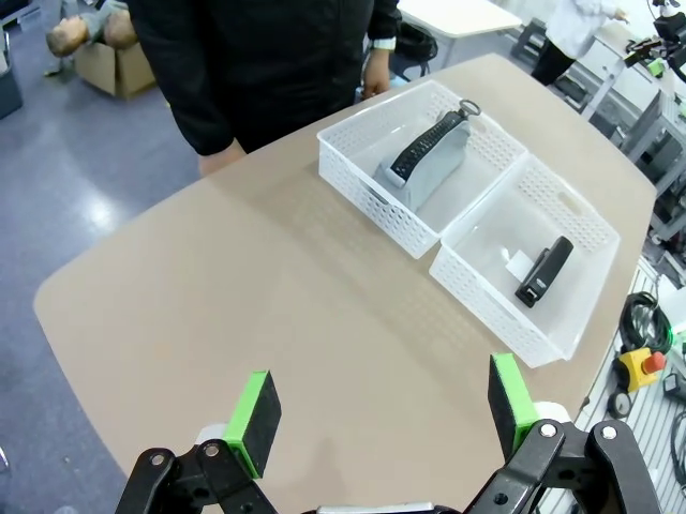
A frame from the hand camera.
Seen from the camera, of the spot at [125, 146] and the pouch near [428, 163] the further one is the spot at [125, 146].
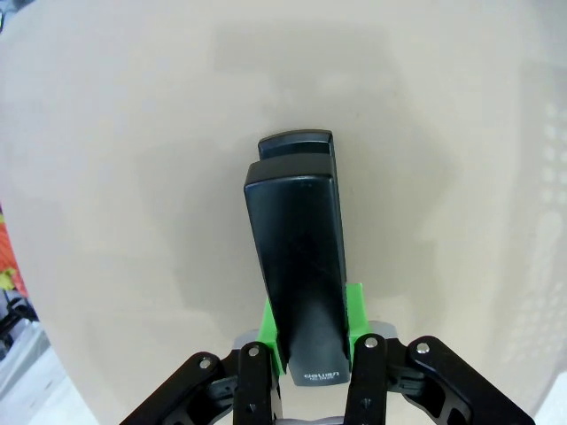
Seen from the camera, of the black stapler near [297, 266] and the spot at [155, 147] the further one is the spot at [155, 147].
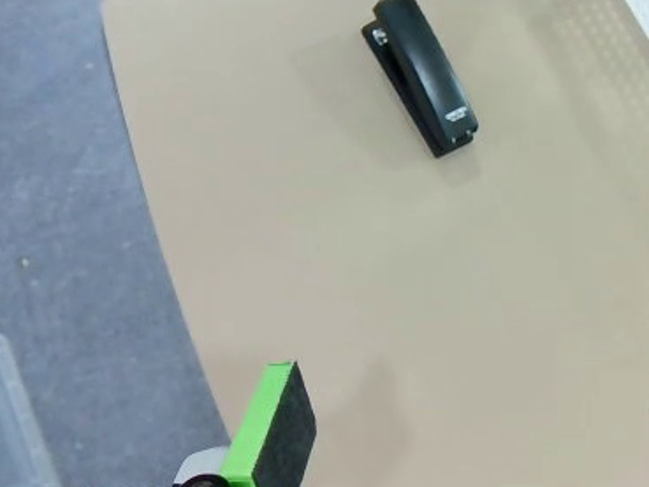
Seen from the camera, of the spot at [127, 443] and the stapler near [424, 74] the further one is the spot at [127, 443].
